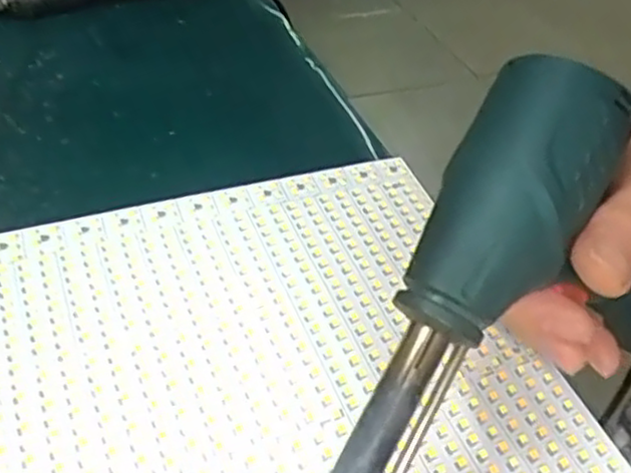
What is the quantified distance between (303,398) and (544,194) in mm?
128

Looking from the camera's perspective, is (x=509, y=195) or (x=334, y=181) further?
(x=334, y=181)

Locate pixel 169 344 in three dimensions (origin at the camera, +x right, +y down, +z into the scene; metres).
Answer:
(-0.059, 0.044, 0.287)

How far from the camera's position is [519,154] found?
20.4 centimetres

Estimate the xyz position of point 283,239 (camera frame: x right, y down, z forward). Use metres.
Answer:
(-0.015, 0.001, 0.334)

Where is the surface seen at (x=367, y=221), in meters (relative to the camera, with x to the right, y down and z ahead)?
(0.026, -0.007, 0.349)

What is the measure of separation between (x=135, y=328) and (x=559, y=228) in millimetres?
174

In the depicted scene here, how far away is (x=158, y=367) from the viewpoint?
0.279m

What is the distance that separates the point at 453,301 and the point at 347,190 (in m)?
0.174

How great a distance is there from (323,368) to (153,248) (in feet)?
0.320

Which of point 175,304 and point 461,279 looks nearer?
point 461,279

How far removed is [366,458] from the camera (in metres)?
0.195

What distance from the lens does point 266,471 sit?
254 mm

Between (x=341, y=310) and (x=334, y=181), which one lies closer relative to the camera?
(x=341, y=310)

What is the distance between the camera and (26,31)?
1.569 feet

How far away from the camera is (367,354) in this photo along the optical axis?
11.56 inches

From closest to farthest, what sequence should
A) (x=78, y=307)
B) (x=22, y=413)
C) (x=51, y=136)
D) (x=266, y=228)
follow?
(x=22, y=413), (x=78, y=307), (x=266, y=228), (x=51, y=136)

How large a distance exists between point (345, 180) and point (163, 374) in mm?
145

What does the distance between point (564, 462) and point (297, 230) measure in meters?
0.150

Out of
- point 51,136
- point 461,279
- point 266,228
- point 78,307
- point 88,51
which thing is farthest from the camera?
point 88,51

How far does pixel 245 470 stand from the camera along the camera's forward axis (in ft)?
0.829

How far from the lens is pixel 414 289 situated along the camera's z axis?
0.201 m

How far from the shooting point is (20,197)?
1.233 feet
